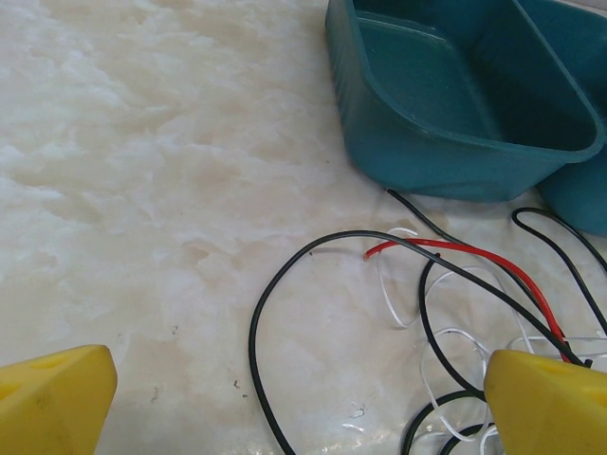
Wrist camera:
Q1. on the wrist cam picture how far up or down is the teal bin at x=462, y=108 from where the fingers aim
Round it.
A1. Approximately 3 cm up.

Q2. What's the sideways correction so the jaws line up with the teal bin at x=462, y=108? Round it.
A2. It's 14 cm to the right.

Q3. Robot self-check: advance 20 cm in gripper direction; still short of the teal bin at x=462, y=108?
A3. Yes.

